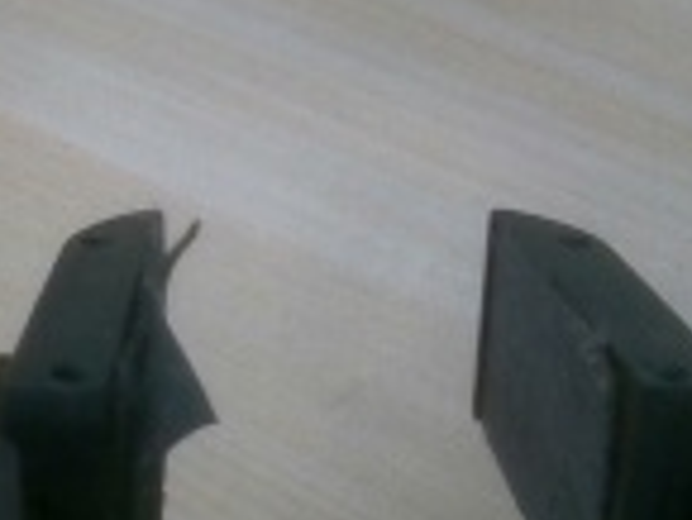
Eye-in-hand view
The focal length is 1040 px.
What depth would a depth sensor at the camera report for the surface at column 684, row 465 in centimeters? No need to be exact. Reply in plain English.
Maybe 7 cm.
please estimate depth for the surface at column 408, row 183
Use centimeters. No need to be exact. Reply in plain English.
17 cm.
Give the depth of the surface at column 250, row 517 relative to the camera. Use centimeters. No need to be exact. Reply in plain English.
Somewhere near 15 cm.
